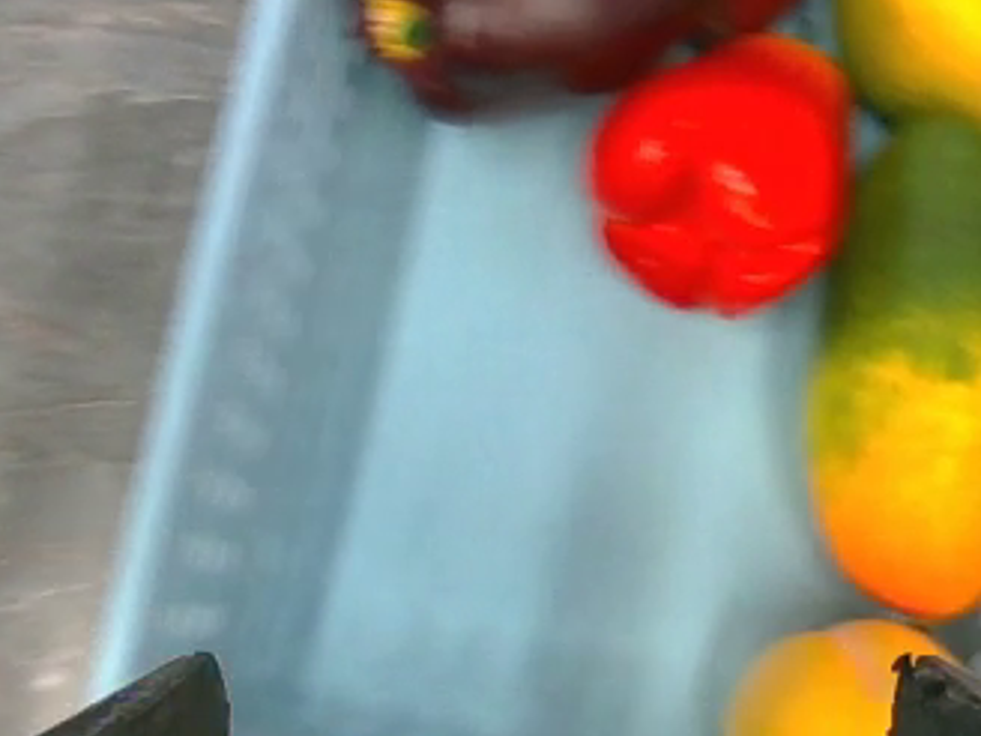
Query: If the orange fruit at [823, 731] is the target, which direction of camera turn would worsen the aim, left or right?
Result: left
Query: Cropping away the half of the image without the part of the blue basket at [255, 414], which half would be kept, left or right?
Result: left
